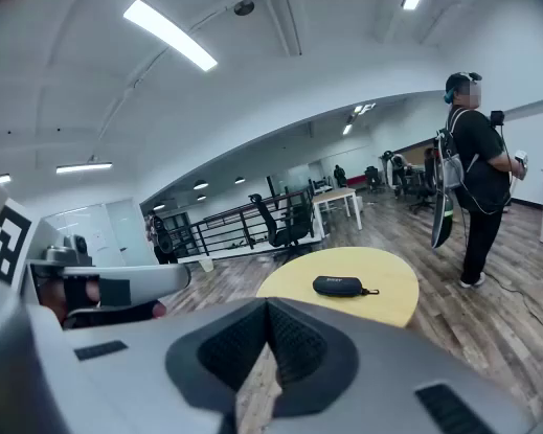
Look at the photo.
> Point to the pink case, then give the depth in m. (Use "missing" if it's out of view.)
missing
> Say whether the table @ column 397, row 277 is located less than 0.35 meters from the camera that shot this. (Use "missing" if it's out of view.)
No
> how far between the spot at pixel column 329, row 109 and the spot at pixel column 309, row 245
Report lengths in m. Just the number.
2.42
> Locate the case and estimate the distance from the camera (m). (Use "missing" if it's out of view.)
column 339, row 287, 0.47 meters
